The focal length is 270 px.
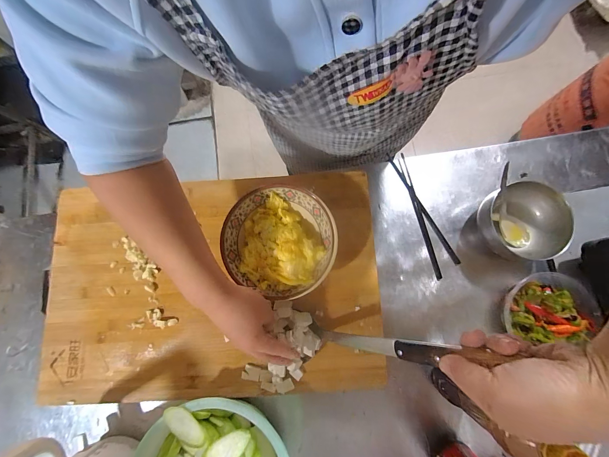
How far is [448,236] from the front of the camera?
0.486 meters

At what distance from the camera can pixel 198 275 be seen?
1.048 feet

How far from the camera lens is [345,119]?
0.267 m

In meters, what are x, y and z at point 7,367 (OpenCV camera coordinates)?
(-0.506, 0.237, 0.461)

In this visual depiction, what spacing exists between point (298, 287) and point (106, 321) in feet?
1.094

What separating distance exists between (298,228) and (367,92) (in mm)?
238

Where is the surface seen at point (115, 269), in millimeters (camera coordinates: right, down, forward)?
(-325, 71, 466)

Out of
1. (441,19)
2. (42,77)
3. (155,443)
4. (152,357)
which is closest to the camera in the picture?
(441,19)

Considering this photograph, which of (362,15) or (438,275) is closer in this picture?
(362,15)

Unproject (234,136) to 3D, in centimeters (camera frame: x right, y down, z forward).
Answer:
(-33.4, -43.9, 130.3)

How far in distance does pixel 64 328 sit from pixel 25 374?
0.394ft

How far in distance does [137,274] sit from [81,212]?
0.162m

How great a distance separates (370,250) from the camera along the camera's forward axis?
1.516 ft

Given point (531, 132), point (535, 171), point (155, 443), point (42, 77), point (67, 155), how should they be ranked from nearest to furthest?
1. point (42, 77)
2. point (155, 443)
3. point (535, 171)
4. point (531, 132)
5. point (67, 155)

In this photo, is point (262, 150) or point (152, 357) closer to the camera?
point (152, 357)

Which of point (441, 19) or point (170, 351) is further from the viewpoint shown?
point (170, 351)

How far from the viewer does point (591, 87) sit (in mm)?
929

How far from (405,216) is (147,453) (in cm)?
53.6

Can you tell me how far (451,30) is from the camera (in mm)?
190

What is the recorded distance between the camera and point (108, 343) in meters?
0.449

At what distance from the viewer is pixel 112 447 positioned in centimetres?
41.7

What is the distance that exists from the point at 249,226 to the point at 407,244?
28.1 cm

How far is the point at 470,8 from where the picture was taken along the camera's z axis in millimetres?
172
